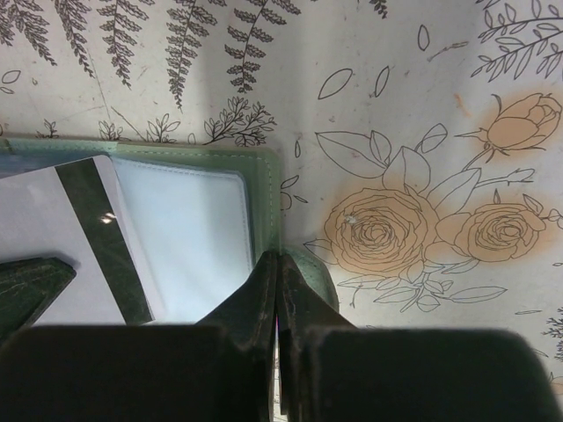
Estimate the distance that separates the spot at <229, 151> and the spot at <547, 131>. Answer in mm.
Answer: 98 mm
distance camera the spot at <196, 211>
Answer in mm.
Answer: 141 mm
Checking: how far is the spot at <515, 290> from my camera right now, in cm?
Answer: 14.5 cm
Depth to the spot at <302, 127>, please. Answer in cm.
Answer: 12.2 cm
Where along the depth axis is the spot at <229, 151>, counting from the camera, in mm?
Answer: 131 mm
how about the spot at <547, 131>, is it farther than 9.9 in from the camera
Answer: No
